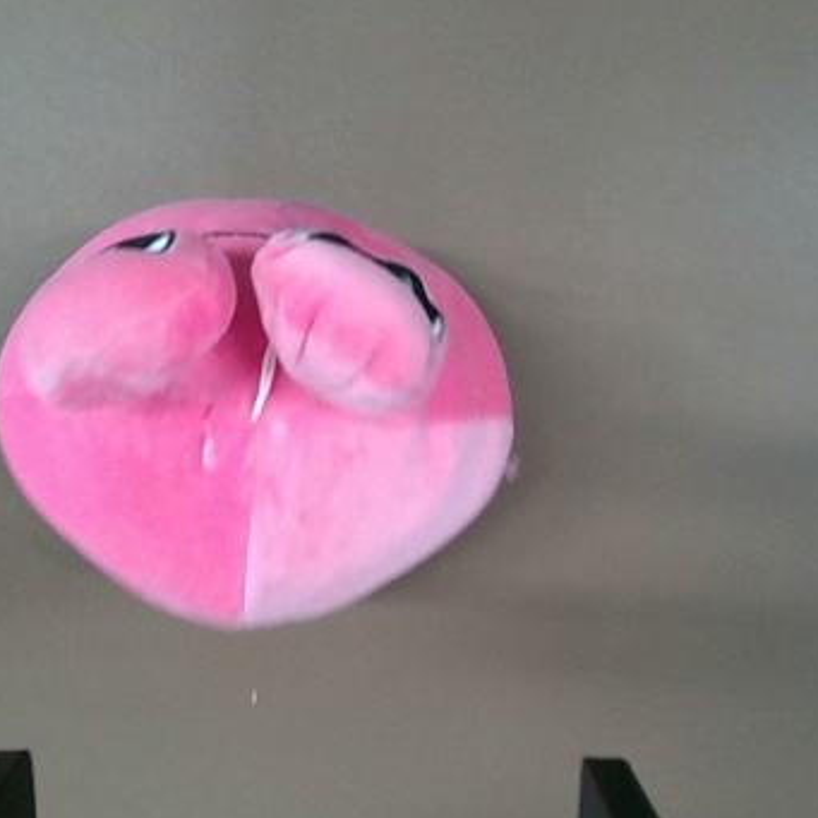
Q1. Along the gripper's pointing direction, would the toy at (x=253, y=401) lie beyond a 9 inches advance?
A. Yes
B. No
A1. B

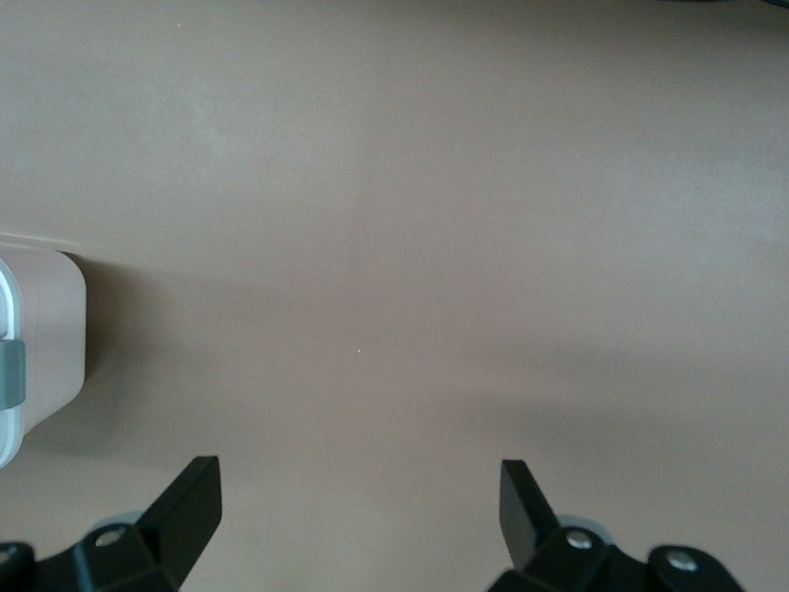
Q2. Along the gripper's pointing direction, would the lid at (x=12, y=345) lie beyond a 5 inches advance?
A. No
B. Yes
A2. B

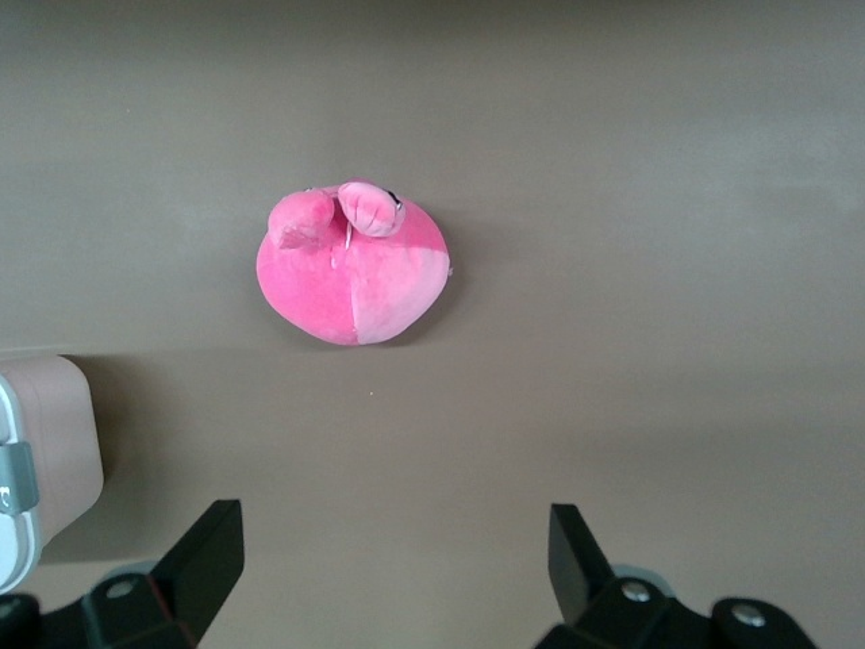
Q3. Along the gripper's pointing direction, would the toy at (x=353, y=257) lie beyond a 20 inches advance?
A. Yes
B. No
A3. B

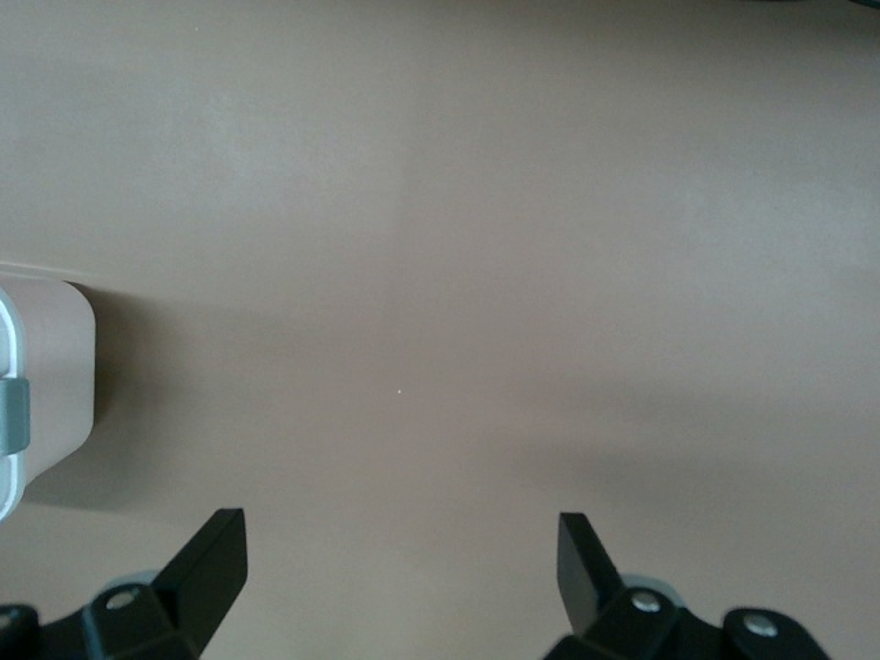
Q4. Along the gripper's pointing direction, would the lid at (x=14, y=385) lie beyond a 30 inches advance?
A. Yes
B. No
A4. B

